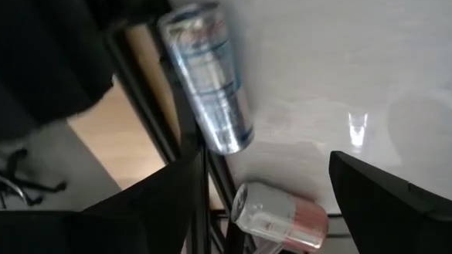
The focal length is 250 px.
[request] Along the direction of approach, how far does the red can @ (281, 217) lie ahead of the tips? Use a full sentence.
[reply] In the gripper's forward direction, the gap from the tips to the red can @ (281, 217) measures 6.0in.
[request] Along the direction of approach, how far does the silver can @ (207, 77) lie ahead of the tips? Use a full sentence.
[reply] In the gripper's forward direction, the gap from the tips to the silver can @ (207, 77) measures 3.8in.
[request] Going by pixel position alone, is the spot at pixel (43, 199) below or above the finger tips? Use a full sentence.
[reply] In the shot, the spot at pixel (43, 199) is below the finger tips.
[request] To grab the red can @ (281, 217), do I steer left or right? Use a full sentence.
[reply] Relative to the end effector, the red can @ (281, 217) falls on the right.
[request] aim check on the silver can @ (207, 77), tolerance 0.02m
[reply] Nope.
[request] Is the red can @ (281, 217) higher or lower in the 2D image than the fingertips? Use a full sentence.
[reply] In the 2D image, the red can @ (281, 217) appears lower than the fingertips.
